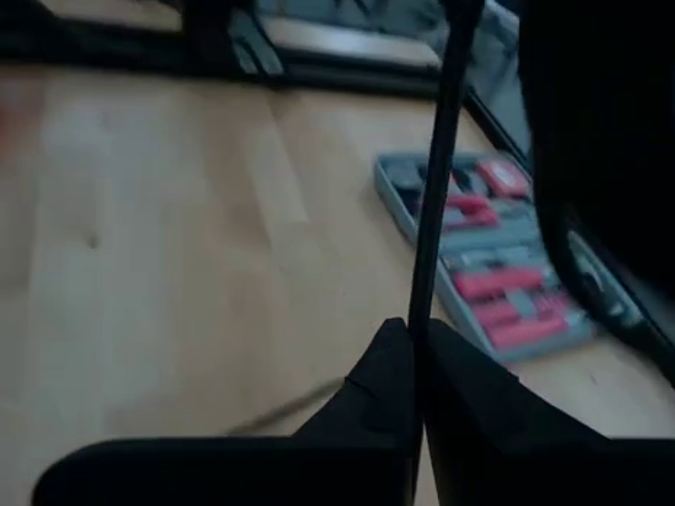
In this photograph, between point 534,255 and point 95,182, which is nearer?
point 95,182

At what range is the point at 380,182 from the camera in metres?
0.498

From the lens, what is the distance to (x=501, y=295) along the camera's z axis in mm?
424

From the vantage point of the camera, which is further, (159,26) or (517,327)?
(159,26)

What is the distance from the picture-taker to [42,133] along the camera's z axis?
438 millimetres

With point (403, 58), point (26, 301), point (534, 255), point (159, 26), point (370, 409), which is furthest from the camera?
point (403, 58)

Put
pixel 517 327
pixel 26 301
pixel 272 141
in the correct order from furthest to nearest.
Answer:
pixel 272 141 > pixel 517 327 > pixel 26 301

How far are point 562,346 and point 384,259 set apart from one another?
186mm

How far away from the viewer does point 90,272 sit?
356 mm

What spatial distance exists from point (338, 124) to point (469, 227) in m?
0.214

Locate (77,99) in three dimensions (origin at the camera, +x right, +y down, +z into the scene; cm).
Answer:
(-25.4, -15.1, 48.1)

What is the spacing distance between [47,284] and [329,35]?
1.785 feet

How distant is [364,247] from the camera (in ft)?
1.464

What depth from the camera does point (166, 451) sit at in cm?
3.5

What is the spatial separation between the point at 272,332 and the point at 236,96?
1.051ft

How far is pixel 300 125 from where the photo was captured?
554 mm

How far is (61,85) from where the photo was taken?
48.9 centimetres

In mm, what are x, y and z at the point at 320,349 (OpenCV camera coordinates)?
(-12, 74, 360)

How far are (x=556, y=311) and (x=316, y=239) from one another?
23.4cm

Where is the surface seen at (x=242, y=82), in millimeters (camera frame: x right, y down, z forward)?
(-114, -207, 581)

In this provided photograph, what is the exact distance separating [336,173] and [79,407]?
32.1 centimetres

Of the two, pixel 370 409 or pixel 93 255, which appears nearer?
pixel 370 409

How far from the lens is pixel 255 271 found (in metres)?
0.395
